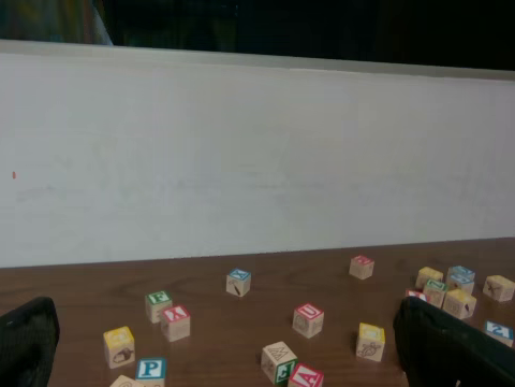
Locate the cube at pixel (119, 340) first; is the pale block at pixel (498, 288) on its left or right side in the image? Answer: right
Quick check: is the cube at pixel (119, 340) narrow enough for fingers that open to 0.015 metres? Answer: nope
